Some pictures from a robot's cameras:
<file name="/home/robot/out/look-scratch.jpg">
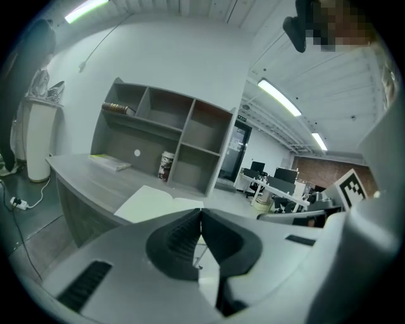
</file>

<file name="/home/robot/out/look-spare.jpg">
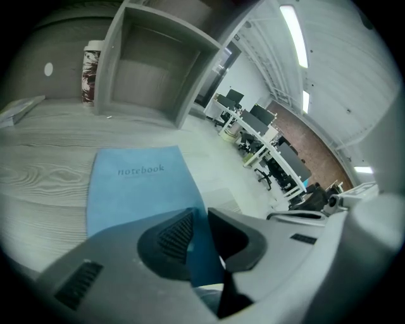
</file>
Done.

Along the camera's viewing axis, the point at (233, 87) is 2.69 m out.
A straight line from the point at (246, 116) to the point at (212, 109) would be 1.47 m long.
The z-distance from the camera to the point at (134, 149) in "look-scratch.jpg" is 0.61 m.
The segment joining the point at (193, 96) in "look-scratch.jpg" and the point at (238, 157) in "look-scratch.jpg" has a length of 3.30 m.
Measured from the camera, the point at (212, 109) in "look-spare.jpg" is 3.08 m away.
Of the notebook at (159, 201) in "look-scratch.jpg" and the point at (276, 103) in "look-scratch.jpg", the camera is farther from the point at (276, 103) in "look-scratch.jpg".
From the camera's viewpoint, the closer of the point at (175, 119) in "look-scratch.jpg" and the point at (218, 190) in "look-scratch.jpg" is the point at (175, 119) in "look-scratch.jpg".
